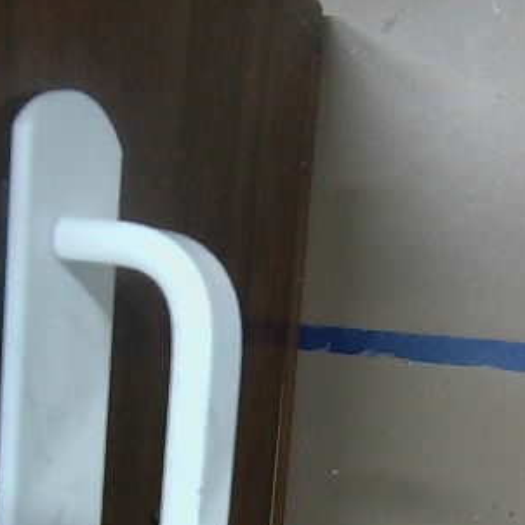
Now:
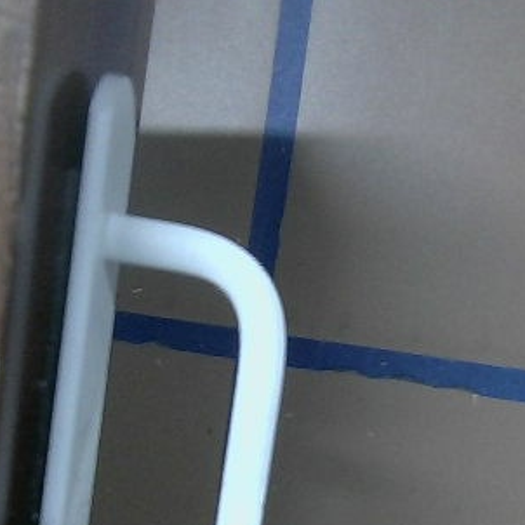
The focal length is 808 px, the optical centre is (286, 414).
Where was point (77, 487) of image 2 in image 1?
moved
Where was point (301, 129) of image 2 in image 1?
out of view
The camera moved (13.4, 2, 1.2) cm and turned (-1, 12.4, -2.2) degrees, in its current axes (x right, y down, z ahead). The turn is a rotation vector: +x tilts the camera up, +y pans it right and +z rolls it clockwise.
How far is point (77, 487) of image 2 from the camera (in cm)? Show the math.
In image 1: it moved, so can't triangulate
Depth ≈ 11.9 cm
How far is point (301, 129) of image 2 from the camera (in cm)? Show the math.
In image 1: out of view, so can't triangulate
Depth ≈ 24.1 cm
